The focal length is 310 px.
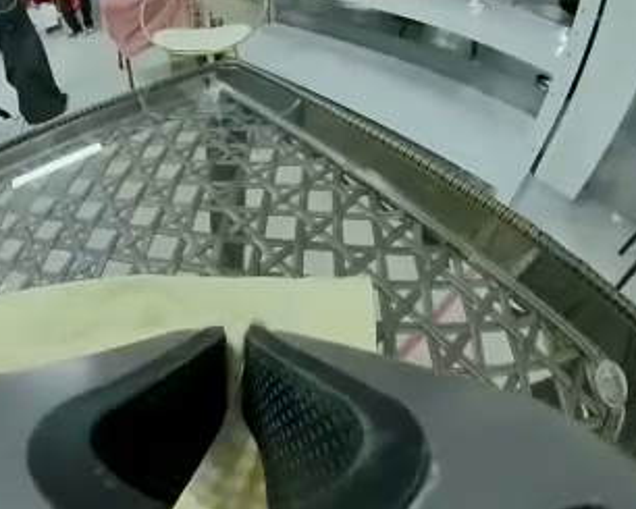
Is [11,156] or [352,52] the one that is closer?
[11,156]

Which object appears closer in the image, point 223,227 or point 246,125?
point 223,227

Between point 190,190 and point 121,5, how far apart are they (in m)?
1.80

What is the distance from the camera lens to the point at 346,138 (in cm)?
30.9

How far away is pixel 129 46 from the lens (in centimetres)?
135.2

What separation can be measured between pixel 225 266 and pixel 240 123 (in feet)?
0.60

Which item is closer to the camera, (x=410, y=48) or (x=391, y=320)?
(x=391, y=320)

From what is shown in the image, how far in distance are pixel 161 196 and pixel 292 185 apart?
0.12m

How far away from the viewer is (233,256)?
22.4 cm

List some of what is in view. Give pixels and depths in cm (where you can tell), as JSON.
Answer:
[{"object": "tabletop", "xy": [194, 177], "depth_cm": 26.4}, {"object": "pants", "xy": [86, 318]}]

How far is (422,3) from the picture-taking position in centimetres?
85.3

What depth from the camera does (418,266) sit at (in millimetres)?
235

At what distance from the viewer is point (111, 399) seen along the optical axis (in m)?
0.06

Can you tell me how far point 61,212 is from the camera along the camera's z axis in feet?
0.72

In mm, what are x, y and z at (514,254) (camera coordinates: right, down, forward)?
(153, 6, 241)

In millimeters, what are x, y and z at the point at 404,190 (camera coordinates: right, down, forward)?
(76, -54, 274)

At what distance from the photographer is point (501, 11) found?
930mm

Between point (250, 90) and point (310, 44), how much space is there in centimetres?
154.7
